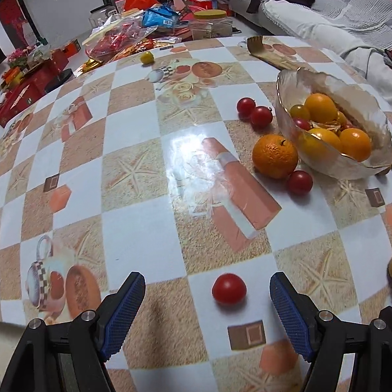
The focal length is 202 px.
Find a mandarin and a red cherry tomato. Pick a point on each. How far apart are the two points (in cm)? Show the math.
Mandarin: pixel (275, 156), depth ≈ 13.8 cm
Red cherry tomato: pixel (229, 289), depth ≈ 12.0 cm
Offset across the image ≈ 9.7 cm
Depth offset = 13.8 - 12.0 = 1.8 cm
Total distance = sqrt(offset across the image^2 + depth offset^2) = sqrt(9.7^2 + 1.8^2) = 9.9 cm
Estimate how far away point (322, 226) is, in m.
0.145
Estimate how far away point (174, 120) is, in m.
0.188
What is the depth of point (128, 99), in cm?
21.0
